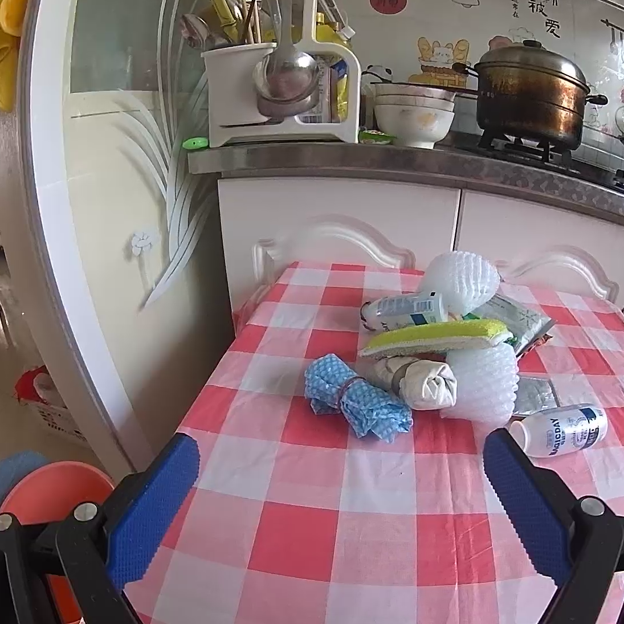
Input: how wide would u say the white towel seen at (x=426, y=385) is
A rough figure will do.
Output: ~4 centimetres
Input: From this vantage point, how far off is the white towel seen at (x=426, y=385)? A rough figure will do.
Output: ~25 centimetres
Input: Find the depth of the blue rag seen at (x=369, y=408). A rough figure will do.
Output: ~27 centimetres
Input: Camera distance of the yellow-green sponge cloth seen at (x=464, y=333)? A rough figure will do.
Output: ~27 centimetres
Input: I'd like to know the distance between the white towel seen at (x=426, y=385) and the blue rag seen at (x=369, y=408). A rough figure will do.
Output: ~5 centimetres
